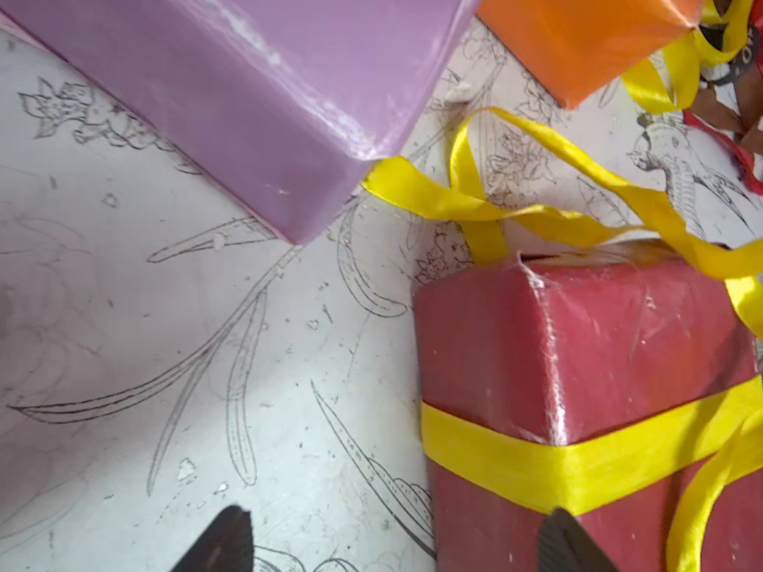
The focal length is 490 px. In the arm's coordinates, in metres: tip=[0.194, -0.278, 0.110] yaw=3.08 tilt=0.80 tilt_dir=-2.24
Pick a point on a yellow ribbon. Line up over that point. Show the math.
Yellow ribbon: pixel (580, 472)
Spot straight below the gripper: (260, 445)
Error right in the picture ≈ 0.079 m
Error up in the picture ≈ -0.003 m
Picture right, in the arm's axes = (cos(yaw), sin(yaw)) = (cos(3.08), sin(3.08)) = (-0.998, 0.062)
Picture up, in the arm's axes = (-sin(yaw), cos(yaw)) = (-0.062, -0.998)
Move = error right · picture right + error up · picture up = 0.079 · (-0.998, 0.062) + (-0.003) · (-0.062, -0.998) = (-0.079, 0.008) m
New position = tip + move = (0.194, -0.278) + (-0.079, 0.008) = (0.115, -0.270) m
Distance to move = √((-0.079)² + 0.008²) = 0.079 m
Lined up already (within 0.02 m)? 0.079 ≥ 0.02, so no
